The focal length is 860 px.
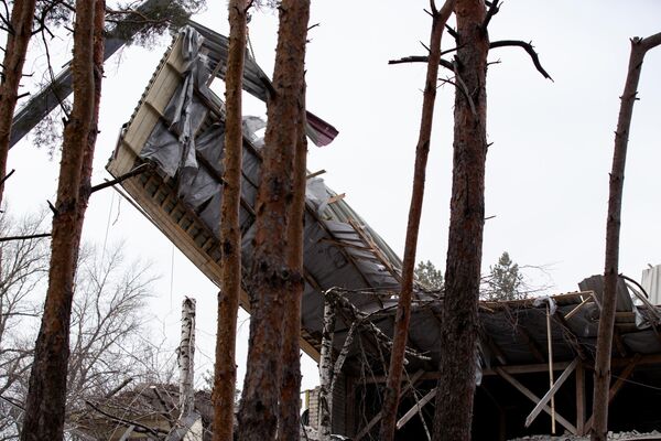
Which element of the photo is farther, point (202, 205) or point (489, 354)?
point (489, 354)

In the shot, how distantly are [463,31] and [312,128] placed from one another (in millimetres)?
5798

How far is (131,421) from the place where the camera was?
956 cm

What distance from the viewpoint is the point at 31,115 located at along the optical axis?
9.41 meters

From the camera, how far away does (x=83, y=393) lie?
20.4 metres

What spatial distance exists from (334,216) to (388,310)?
1.86 metres

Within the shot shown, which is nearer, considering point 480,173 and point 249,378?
point 249,378

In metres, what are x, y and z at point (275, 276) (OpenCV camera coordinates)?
(-0.39, 0.39, 6.12)

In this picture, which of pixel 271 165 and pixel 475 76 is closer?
pixel 271 165

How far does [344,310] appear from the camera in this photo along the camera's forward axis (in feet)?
45.1

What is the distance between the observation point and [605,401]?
5.79 m

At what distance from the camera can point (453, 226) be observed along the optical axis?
7.55 metres

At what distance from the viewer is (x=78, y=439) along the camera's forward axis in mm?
18844

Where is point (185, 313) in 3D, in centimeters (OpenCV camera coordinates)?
(-175, 112, 1041)

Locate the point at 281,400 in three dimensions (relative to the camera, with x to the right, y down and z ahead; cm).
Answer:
(-43, 157, 753)

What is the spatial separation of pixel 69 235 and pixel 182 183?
773cm

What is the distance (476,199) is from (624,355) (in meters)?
9.42

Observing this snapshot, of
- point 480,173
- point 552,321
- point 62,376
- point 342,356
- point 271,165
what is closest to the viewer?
point 62,376

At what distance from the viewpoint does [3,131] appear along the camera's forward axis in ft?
19.8

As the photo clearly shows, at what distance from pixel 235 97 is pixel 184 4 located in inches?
156

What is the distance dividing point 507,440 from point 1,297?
50.4 ft

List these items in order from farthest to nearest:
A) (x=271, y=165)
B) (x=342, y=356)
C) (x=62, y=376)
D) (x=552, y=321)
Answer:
(x=552, y=321)
(x=342, y=356)
(x=271, y=165)
(x=62, y=376)

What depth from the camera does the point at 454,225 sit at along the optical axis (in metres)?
7.54
